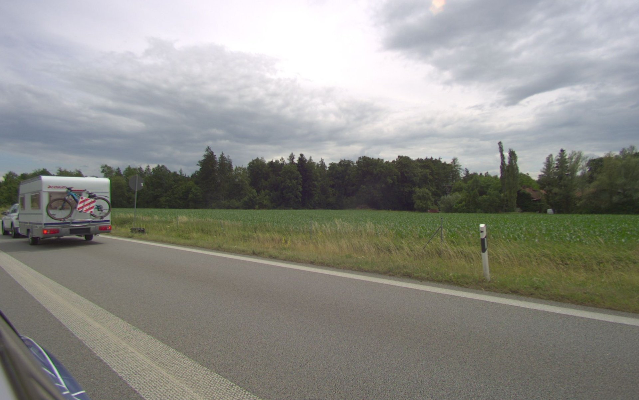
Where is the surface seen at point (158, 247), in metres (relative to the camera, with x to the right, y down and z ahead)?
(-5.47, 1.66, 11.64)

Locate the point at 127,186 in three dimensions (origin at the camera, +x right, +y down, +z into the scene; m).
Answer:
(-6.43, -0.43, 11.44)

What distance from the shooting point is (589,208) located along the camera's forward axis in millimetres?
77750

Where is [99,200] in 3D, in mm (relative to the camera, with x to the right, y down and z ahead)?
(-6806, 43, 10512)

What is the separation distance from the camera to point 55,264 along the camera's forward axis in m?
8.49

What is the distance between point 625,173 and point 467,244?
85.0 meters

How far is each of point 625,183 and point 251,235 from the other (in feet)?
288

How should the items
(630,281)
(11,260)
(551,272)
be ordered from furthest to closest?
(11,260), (551,272), (630,281)

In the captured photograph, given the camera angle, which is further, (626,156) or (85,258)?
(626,156)

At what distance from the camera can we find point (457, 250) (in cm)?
1154

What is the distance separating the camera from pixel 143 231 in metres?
16.6

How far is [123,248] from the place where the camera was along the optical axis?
11.5 meters

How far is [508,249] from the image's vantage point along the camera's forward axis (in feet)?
36.0

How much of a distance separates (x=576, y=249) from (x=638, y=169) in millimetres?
85768

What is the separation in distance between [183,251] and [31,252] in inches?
205

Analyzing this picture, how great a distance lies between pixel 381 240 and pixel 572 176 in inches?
3424

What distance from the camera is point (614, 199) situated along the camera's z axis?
71877 millimetres

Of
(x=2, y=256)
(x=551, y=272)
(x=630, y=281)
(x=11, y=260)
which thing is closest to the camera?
(x=630, y=281)

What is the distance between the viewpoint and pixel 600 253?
362 inches

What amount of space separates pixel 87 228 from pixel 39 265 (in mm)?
2053

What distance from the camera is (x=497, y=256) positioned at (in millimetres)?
10427

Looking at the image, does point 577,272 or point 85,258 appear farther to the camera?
point 85,258

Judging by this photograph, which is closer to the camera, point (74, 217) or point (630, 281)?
point (630, 281)
